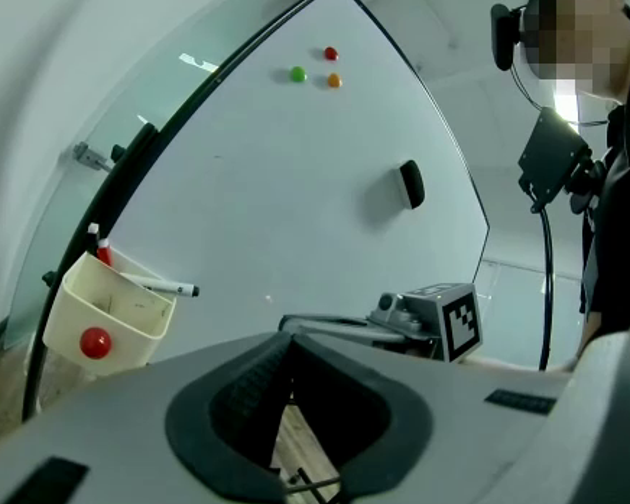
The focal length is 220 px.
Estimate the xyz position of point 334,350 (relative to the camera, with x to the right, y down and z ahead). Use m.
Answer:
(0.009, 0.043, 0.094)

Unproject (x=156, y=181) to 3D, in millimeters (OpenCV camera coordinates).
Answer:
(-206, -89, 232)

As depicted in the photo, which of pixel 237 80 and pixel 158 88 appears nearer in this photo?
pixel 237 80

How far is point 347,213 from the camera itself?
1.350ft

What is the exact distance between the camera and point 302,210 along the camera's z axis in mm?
358

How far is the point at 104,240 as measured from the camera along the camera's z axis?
17.8 cm

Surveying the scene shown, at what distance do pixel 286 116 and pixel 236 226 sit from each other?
195 millimetres

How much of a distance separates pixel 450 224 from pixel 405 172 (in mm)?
338

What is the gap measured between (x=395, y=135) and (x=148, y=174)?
0.495 metres

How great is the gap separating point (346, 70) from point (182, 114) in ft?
1.070

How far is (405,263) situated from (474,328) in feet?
1.231

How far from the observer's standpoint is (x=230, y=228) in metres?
0.300

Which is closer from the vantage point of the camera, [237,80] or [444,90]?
[237,80]

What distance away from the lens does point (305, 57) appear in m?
0.298

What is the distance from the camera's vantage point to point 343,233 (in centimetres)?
41.5

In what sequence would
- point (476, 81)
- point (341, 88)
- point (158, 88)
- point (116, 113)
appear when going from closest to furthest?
1. point (341, 88)
2. point (116, 113)
3. point (158, 88)
4. point (476, 81)

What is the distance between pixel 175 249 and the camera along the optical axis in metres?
0.264

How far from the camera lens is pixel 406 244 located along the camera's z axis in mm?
538

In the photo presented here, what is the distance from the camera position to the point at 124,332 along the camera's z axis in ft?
0.540

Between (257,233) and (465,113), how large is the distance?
3.130 meters

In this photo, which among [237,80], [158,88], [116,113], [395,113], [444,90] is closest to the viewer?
[237,80]

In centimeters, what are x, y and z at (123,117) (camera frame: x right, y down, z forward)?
(-83.1, -56.9, 63.0)

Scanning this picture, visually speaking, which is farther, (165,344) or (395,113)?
(395,113)
